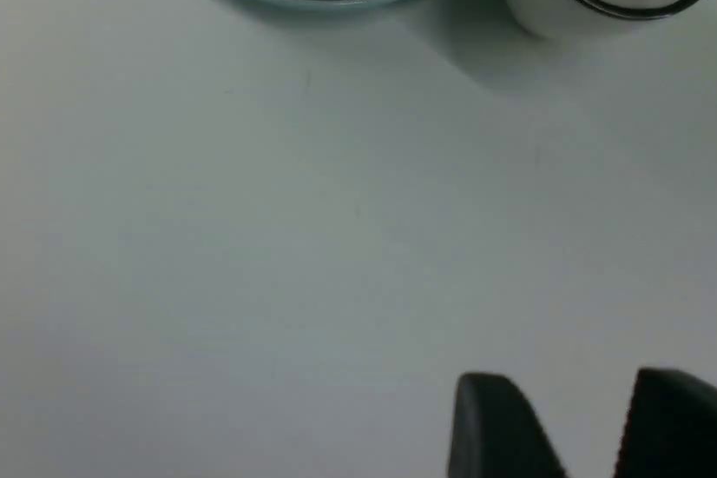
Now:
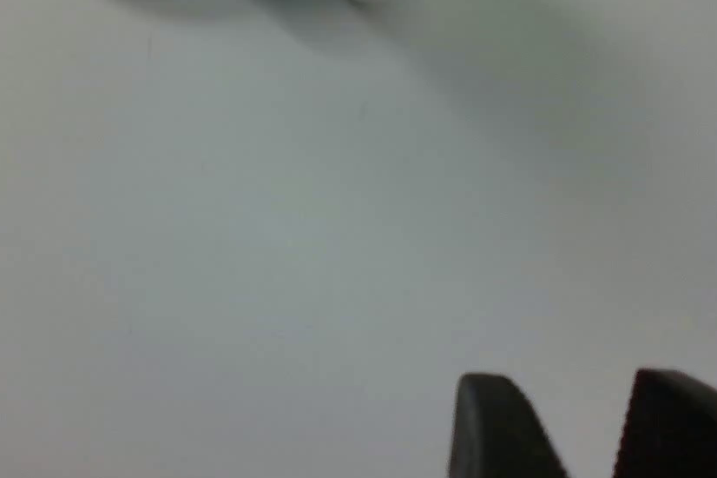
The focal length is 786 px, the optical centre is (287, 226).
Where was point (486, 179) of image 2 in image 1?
[674, 242]
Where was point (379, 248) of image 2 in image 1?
[544, 312]
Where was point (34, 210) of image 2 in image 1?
[181, 251]
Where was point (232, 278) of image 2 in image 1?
[379, 335]
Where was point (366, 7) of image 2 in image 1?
[548, 43]
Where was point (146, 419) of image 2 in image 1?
[281, 476]
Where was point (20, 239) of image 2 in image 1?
[166, 280]
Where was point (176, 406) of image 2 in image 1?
[313, 466]
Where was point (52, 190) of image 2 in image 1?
[200, 231]
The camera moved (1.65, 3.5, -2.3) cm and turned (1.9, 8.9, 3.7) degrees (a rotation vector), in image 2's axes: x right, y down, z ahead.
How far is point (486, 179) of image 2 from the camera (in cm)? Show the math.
In image 1: (674, 242)
Lens distortion: small
Without the rotation = (674, 242) rotated by (-1.9, -8.9, -3.7) degrees = (533, 247)
Parallax in y = 247 − 179 = 68 px
Pixels from centre = 247 − 226 = 21 px
Depth = (focal length × move down − pixels from centre × move ahead) / parallax = (786 × 3.5 − 21 × (-2.3)) / 68 = (2751 − (-48.3)) / 68 = 2799.3 / 68 = 41.2 cm
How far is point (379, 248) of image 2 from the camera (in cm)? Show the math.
In image 1: (544, 312)
Lens distortion: small
Without the rotation = (544, 312) rotated by (-1.9, -8.9, -3.7) degrees = (421, 322)
Parallax in y = 322 − 248 = 74 px
Pixels from centre = 322 − 226 = 96 px
Depth = (focal length × move down − pixels from centre × move ahead) / parallax = (786 × 3.5 − 96 × (-2.3)) / 74 = (2751 − (-220.8)) / 74 = 2971.8 / 74 = 40.2 cm
